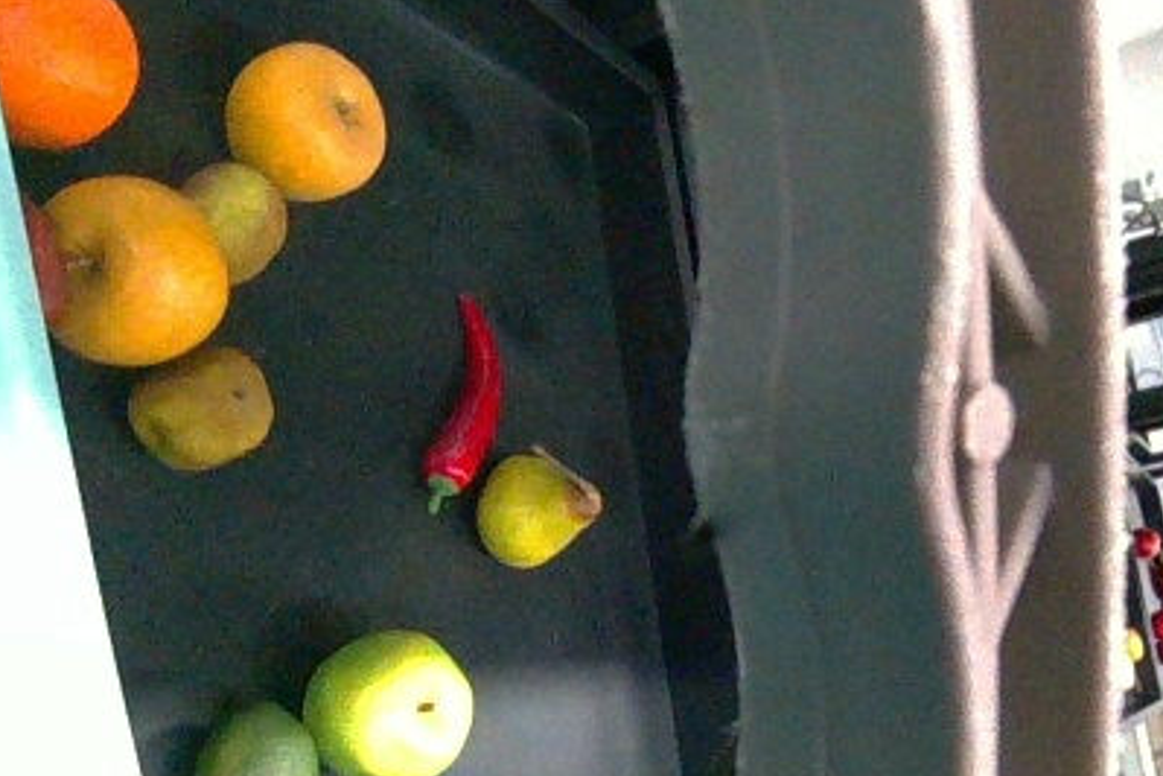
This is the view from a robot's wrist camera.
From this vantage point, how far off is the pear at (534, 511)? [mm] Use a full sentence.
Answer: The range from the camera to the pear at (534, 511) is 742 mm.
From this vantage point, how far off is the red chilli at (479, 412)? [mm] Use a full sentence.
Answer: The range from the camera to the red chilli at (479, 412) is 750 mm.
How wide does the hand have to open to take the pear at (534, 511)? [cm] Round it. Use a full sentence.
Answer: In reality, the pear at (534, 511) is 8 cm wide.
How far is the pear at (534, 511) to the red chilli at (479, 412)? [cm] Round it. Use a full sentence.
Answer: The vector from the pear at (534, 511) to the red chilli at (479, 412) has a length of 7 cm.
